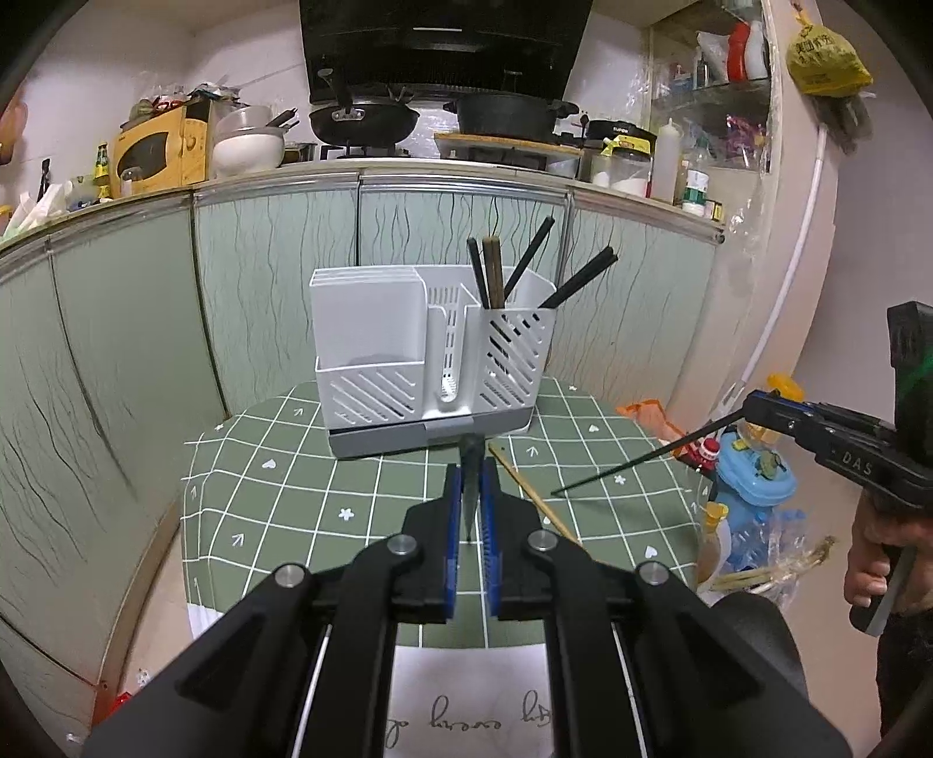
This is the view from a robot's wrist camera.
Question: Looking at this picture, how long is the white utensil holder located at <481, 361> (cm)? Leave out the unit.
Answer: 23.7

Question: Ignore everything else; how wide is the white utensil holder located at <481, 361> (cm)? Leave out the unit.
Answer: 16.5

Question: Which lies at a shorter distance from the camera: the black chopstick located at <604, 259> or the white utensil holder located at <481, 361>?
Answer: black chopstick

